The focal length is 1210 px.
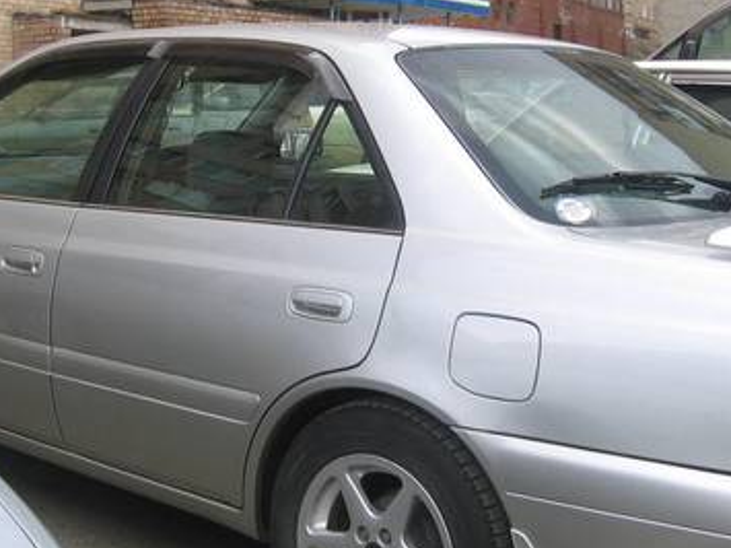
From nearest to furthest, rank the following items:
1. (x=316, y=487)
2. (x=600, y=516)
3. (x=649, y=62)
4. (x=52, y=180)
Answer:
1. (x=600, y=516)
2. (x=316, y=487)
3. (x=52, y=180)
4. (x=649, y=62)

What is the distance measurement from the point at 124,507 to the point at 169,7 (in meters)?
19.8

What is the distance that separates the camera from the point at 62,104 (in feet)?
12.9

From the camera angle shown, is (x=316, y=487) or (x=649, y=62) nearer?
(x=316, y=487)

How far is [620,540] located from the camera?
249cm

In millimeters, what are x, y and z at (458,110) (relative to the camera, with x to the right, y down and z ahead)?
(235, -416, 3070)

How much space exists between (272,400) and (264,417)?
0.06 meters

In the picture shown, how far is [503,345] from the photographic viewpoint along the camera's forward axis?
2.63 meters

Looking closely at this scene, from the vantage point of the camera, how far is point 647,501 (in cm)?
244

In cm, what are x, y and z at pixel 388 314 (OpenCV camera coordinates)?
(5, 9, 281)

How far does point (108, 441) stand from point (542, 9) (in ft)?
179

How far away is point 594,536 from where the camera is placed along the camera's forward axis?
99.1 inches

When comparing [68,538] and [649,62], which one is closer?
[68,538]

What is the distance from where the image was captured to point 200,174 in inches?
135

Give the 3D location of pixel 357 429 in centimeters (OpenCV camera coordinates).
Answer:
(-2, 36, 284)

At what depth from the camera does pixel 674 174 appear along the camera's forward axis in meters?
3.13

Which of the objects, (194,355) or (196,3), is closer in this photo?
(194,355)

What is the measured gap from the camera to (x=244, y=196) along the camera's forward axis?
330cm

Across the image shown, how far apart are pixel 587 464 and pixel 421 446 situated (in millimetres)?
391

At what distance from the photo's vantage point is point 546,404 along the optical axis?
8.38 feet

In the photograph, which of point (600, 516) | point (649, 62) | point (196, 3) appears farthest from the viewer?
point (196, 3)

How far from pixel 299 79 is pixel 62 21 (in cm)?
1986

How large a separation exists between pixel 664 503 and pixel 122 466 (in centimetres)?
164
